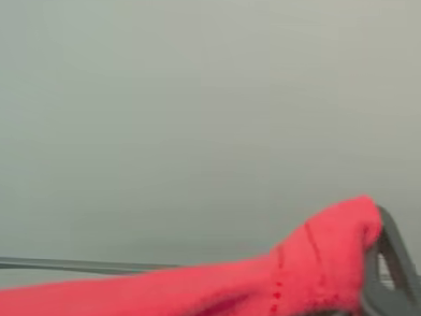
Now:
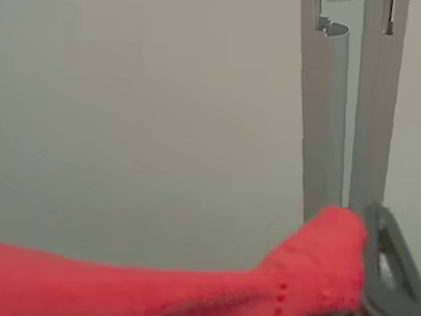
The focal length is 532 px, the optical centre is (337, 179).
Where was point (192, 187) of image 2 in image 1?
[356, 156]
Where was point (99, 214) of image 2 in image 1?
[284, 186]
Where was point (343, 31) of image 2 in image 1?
out of view
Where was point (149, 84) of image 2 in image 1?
[316, 79]
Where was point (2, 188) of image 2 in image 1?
[210, 174]
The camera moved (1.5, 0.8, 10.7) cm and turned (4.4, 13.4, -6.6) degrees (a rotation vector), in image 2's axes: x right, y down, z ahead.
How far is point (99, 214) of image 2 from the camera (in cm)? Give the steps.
Same point in image 1: (284, 186)
Lens distortion: small
With the camera's turn undone = (284, 186) rotated by (-4.4, -13.4, 6.6) degrees = (150, 215)
Shift in x = 150 - 99 = 51 px
Pixels from centre = 150 - 337 = -187 px
Depth = (focal length · move right - pixels from centre · move ahead) / shift = (532 · 1.5 - (-187) · 10.7) / 51 = (798 - (-2000.9)) / 51 = 2798.9 / 51 = 54.9 cm
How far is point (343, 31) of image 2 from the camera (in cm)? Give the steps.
Same point in image 1: out of view, so can't triangulate
Depth by eye ≈ 41.0 cm
